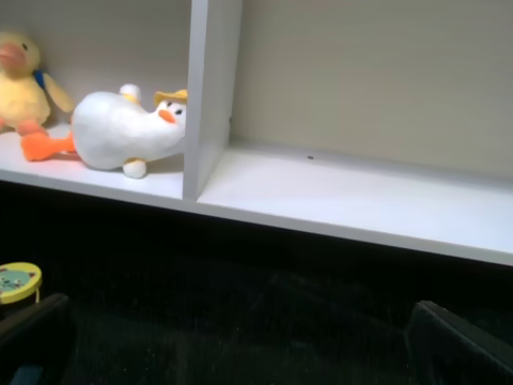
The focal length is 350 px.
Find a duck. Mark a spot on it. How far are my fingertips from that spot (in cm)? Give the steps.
Where the fingertips would meet: at (242, 303), depth ≈ 9.9 cm
Duck: at (16, 85), depth ≈ 40.0 cm
Ahead = object depth - fingertip depth = 40.0 - 9.9 = 30.1 cm
Right of the fingertips ≈ -26.0 cm
Down from the fingertips ≈ -15.8 cm
Total distance = √(ahead² + right² + down²) = √(30.1² + (-26.0)² + (-15.8)²) = 42.8 cm
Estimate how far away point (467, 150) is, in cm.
43.2
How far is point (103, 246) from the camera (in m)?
0.392
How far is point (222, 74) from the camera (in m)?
0.343
